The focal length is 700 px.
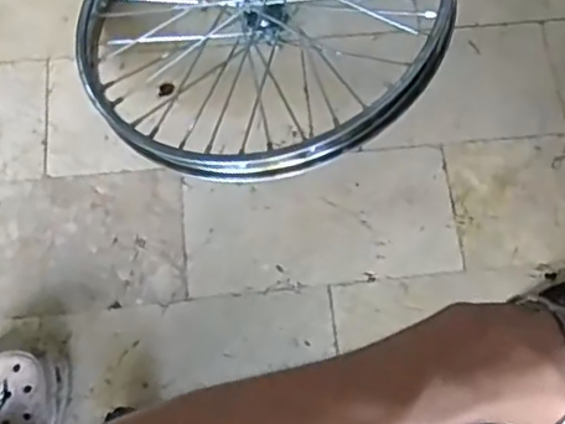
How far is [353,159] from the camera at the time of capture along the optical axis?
31.17 inches

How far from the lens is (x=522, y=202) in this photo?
0.777 m

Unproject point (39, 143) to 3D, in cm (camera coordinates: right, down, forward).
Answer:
(-27.4, -7.8, 79.1)

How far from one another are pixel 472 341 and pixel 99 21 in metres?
0.672

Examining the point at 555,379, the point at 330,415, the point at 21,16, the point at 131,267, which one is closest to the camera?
the point at 330,415

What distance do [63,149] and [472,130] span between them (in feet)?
1.536

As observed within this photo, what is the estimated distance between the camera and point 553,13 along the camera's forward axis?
84.9cm

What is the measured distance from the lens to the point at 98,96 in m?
0.737

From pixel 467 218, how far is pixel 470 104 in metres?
0.139

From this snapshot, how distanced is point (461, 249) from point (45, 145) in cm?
47.7

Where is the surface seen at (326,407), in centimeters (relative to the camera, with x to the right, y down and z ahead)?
(1.5, 6.7, 24.6)

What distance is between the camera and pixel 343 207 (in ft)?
2.531

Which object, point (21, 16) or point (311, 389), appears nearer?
point (311, 389)

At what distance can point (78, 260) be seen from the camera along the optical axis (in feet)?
2.460

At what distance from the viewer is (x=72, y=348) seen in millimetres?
724

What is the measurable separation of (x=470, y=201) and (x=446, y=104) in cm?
11.9

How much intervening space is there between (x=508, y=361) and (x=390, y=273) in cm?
48.9

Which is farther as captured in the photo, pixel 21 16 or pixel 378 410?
pixel 21 16

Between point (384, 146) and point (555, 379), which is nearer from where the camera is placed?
point (555, 379)

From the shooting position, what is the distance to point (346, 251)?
759 mm

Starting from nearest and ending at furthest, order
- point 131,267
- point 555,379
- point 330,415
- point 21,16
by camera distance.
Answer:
point 330,415, point 555,379, point 131,267, point 21,16

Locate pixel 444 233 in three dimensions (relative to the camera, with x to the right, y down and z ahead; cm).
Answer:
(17.7, 2.3, 76.7)

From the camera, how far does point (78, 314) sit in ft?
2.400
